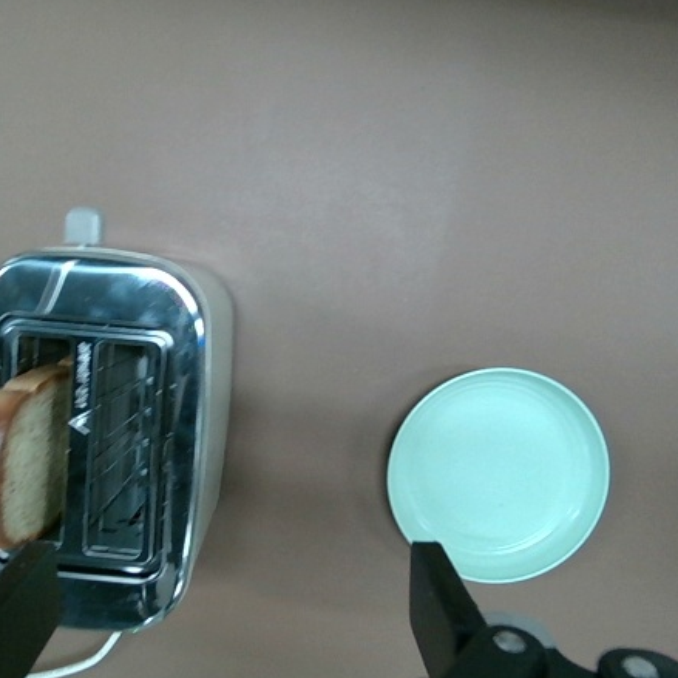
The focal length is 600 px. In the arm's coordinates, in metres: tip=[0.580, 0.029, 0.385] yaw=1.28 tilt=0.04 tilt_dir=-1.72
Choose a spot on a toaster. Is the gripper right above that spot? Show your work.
Toaster: pixel (136, 325)
Where the gripper would land: (278, 355)
Error right in the picture ~ -0.082 m
Error up in the picture ~ 0.047 m
Picture right, in the arm's axes = (cos(yaw), sin(yaw)) = (cos(1.28), sin(1.28)) = (0.287, 0.958)
Picture up, in the arm's axes = (-sin(yaw), cos(yaw)) = (-0.958, 0.287)
Move = error right * picture right + error up * picture up = -0.082 * (0.287, 0.958) + 0.047 * (-0.958, 0.287) = (-0.069, -0.065) m
New position = tip + move = (0.580, 0.029) + (-0.069, -0.065) = (0.511, -0.036) m
Length of the move = sqrt((-0.069)**2 + (-0.065)**2) = 0.095 m
Lined up (within 0.02 m)? 0.095 >= 0.02, so no
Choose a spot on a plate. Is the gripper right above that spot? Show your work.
Plate: pixel (501, 453)
Where the gripper would land: (278, 355)
Error right in the picture ~ 0.203 m
Error up in the picture ~ -0.093 m
Picture right, in the arm's axes = (cos(yaw), sin(yaw)) = (cos(1.28), sin(1.28)) = (0.287, 0.958)
Picture up, in the arm's axes = (-sin(yaw), cos(yaw)) = (-0.958, 0.287)
Move = error right * picture right + error up * picture up = 0.203 * (0.287, 0.958) + (-0.093) * (-0.958, 0.287) = (0.147, 0.168) m
New position = tip + move = (0.580, 0.029) + (0.147, 0.168) = (0.727, 0.197) m
Length of the move = sqrt(0.147**2 + 0.168**2) = 0.223 m
Lined up (within 0.02 m)? 0.223 >= 0.02, so no
